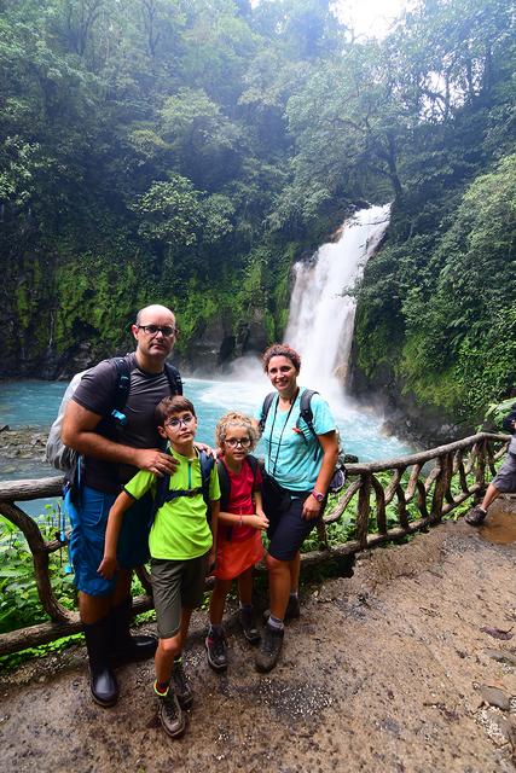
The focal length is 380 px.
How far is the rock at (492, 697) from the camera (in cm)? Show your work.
Opposite edges: (478, 689), (510, 703)
True size ≈ 20.1 cm
Size in pixels = √((510 - 478)² + (703 - 689)²) = 35 px
Depth = focal length × true size / size in pixels = 380 × 20.1 / 35 = 218.2 cm
